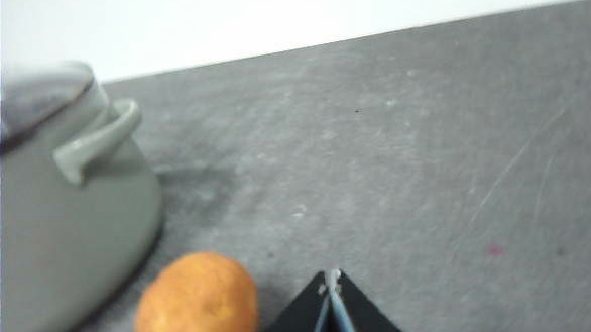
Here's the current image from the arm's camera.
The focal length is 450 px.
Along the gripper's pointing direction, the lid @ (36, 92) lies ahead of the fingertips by 11.0 in.
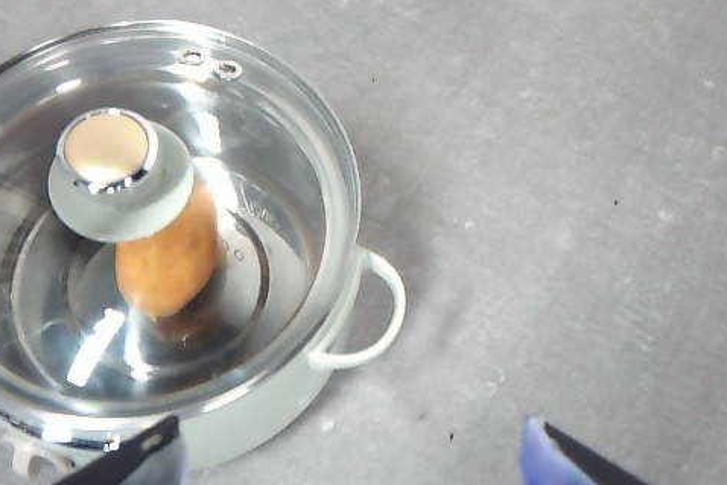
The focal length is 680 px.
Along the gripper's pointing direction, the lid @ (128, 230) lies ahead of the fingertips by 8.0 in.
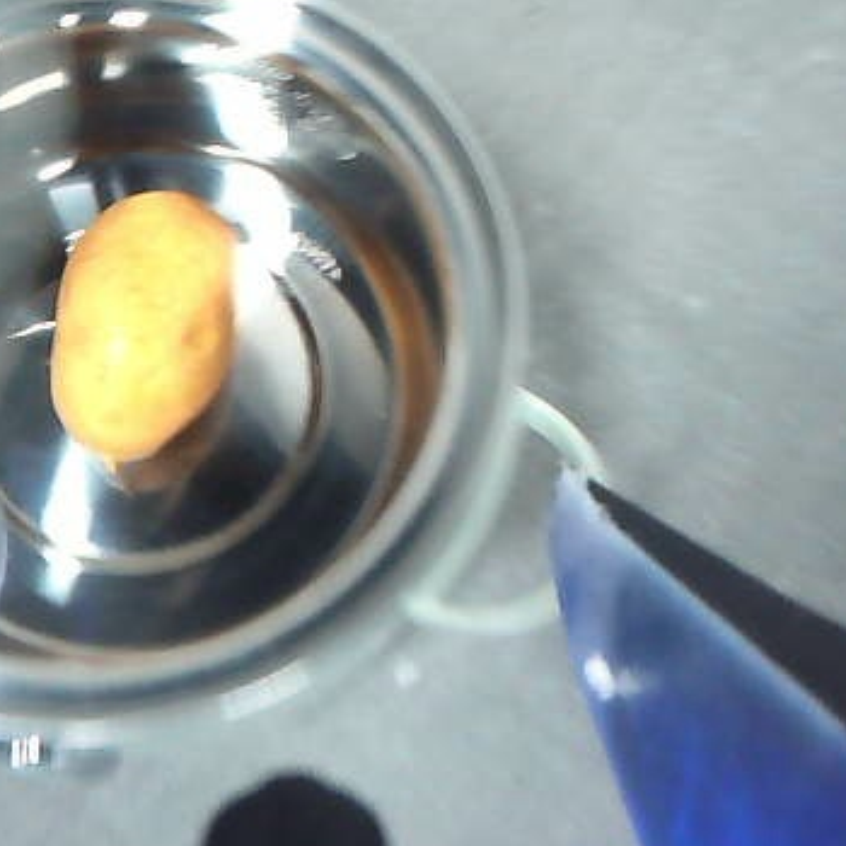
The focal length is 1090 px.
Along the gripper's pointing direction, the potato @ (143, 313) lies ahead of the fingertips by 7.6 in.
